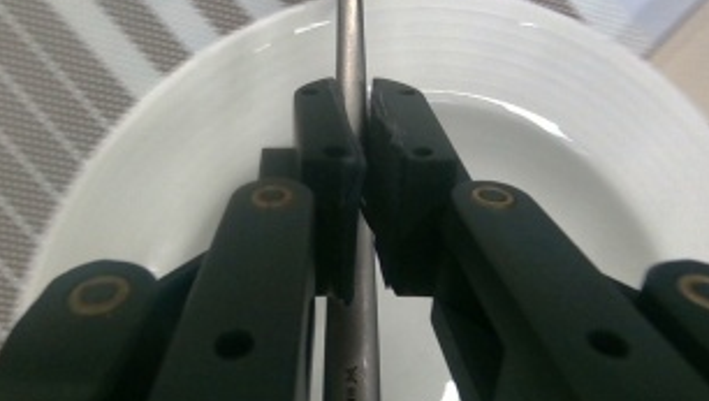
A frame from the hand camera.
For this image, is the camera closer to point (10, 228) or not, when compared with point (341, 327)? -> no
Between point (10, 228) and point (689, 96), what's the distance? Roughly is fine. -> 23cm
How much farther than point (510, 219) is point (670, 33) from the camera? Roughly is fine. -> 11cm
